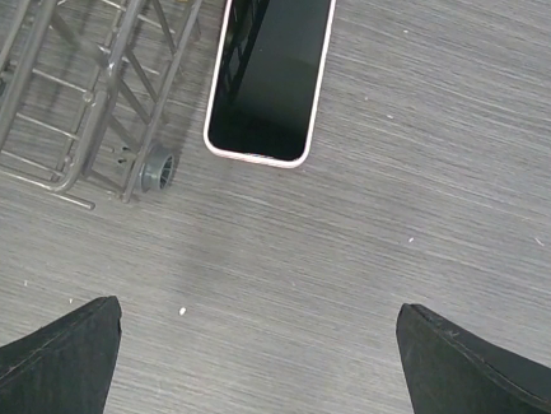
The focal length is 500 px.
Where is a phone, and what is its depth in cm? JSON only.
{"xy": [276, 31], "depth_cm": 35.1}
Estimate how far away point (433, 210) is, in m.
0.363
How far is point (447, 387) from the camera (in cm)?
10.9
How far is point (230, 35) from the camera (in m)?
0.350
